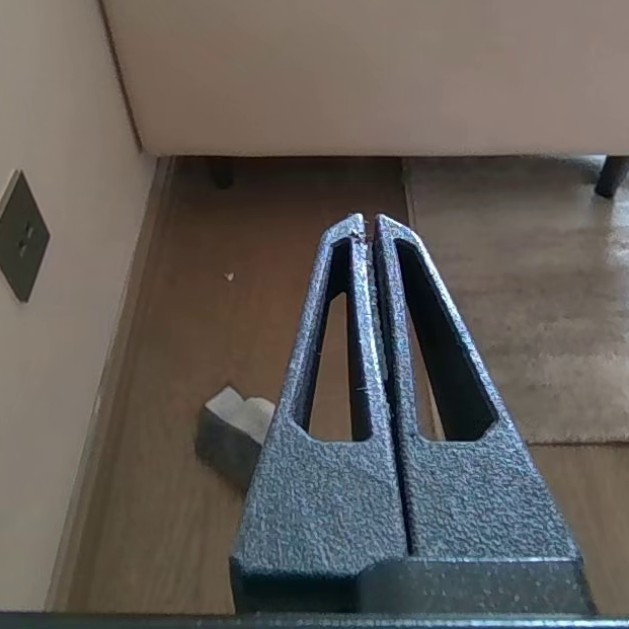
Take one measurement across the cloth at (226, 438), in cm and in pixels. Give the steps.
True size ≈ 10.3 cm
Edges: (215, 472), (242, 396)
Size in pixels = sqrt((242 - 215)^2 + (472 - 396)^2) = 81 px
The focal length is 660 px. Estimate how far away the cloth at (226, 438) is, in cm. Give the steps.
Depth = focal length * true size / size in pixels = 660 * 10.3 / 81 = 83.9 cm
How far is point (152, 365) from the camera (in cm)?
90.3
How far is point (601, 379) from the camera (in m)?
0.876
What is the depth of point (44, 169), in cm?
61.8
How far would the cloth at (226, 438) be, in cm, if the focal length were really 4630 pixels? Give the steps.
Depth = focal length * true size / size in pixels = 4630 * 10.3 / 81 = 588.8 cm
